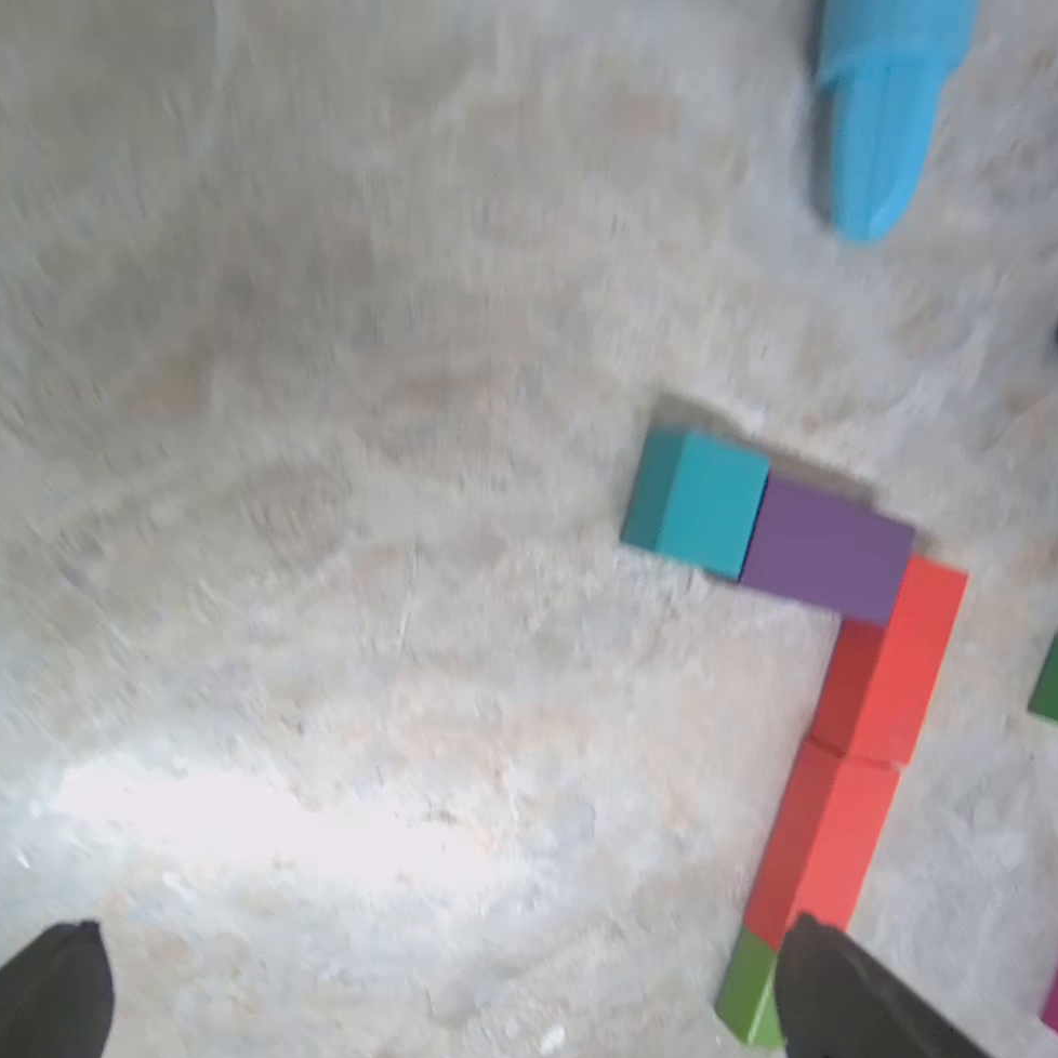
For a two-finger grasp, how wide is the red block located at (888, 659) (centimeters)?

Approximately 3.2 cm.

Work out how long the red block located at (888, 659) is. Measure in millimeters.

Maybe 58 mm.

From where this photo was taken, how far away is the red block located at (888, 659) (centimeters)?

21.1 cm, roughly.

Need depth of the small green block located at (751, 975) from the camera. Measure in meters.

0.223 m.

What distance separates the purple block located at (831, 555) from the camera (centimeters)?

The camera is 19.5 cm from the purple block located at (831, 555).

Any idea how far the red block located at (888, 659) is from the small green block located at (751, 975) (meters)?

That's roughly 0.100 m.

